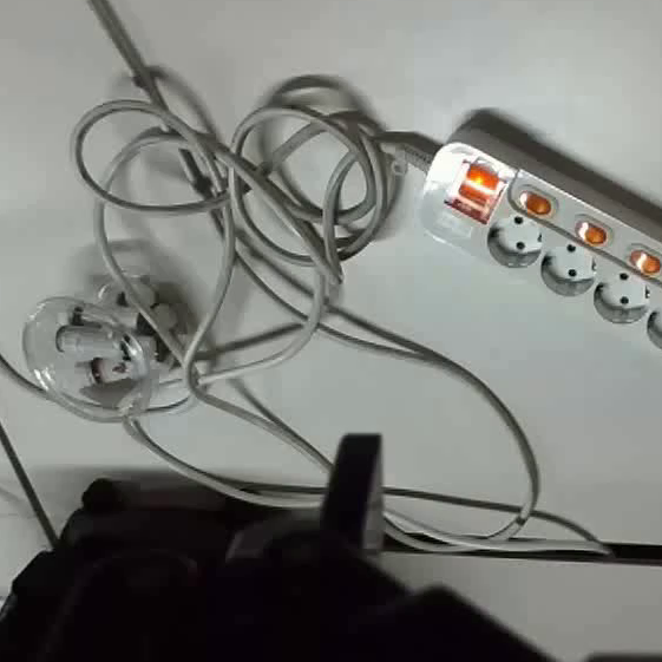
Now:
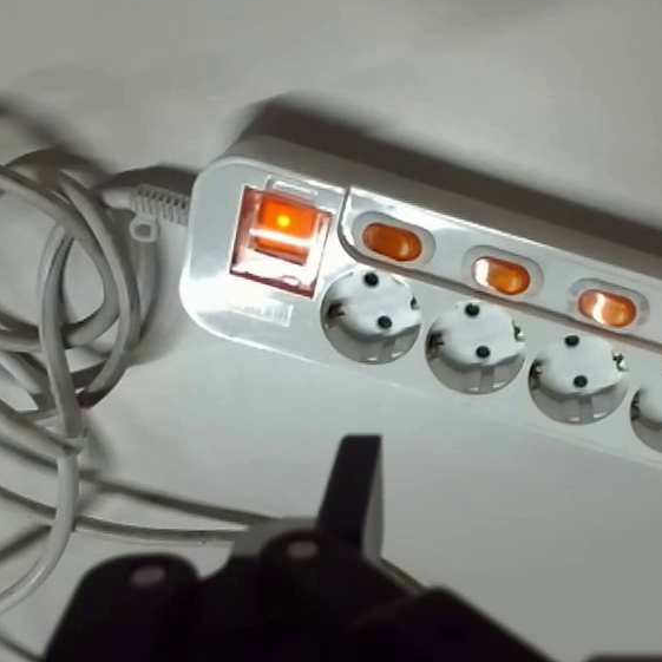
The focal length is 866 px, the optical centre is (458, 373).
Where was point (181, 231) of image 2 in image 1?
[419, 173]
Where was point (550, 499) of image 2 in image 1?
[594, 369]
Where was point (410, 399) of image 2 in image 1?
[526, 291]
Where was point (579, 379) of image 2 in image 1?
[624, 299]
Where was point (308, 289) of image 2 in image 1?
[484, 219]
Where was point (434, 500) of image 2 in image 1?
[525, 356]
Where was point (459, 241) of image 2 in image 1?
[572, 209]
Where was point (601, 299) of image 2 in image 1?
[643, 256]
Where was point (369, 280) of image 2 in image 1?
[517, 220]
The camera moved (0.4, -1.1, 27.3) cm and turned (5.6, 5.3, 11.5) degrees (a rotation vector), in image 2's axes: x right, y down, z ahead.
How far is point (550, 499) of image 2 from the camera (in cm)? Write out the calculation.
In image 1: (594, 369)
Lens distortion: small
With the camera's turn undone = (594, 369) rotated by (-5.6, -5.3, -11.5) degrees = (519, 434)
Shift in y = 434 − 499 = -65 px
Pixels from centre = 434 − 373 = 61 px
Depth = (focal length × move down − pixels from centre × move ahead) ÷ shift = (866 × (-1.1) − 61 × 27.3) ÷ (-65) = (-952.6 − 1665.3) ÷ (-65) = -2617.9 ÷ (-65) = 40.3 cm
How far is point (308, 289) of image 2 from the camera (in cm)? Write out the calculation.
In image 1: (484, 219)
Lens distortion: small
With the camera's turn undone = (484, 219) rotated by (-5.6, -5.3, -11.5) degrees = (382, 310)
Shift in x = 382 − 308 = 74 px
Pixels from centre = 382 − 458 = -76 px
Depth = (focal length × move right − pixels from centre × move ahead) ÷ shift = (866 × 0.4 − (-76) × 27.3) ÷ 74 = (346.4 − (-2074.8)) ÷ 74 = 2421.2 ÷ 74 = 32.7 cm
